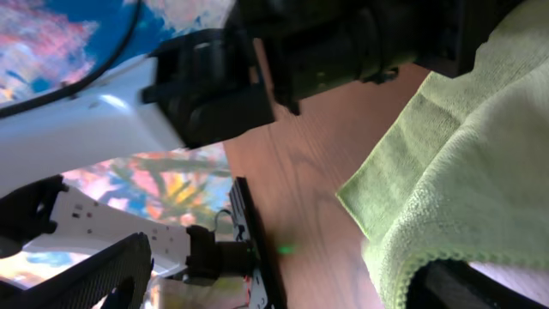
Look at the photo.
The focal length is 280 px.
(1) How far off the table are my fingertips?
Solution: Around 203 millimetres.
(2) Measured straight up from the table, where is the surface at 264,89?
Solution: Around 182 millimetres.
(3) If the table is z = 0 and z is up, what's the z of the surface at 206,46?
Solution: Around 215 millimetres.
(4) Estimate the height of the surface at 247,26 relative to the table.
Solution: Around 201 millimetres.
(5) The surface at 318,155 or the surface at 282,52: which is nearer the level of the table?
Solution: The surface at 318,155.
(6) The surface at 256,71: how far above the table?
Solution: Around 187 millimetres.
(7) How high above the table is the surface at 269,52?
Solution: Around 179 millimetres.
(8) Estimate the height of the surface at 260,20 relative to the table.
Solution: Around 194 millimetres.
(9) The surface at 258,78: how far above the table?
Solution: Around 186 millimetres.
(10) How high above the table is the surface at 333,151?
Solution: Around 0 millimetres.
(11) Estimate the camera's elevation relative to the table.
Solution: Around 250 millimetres.
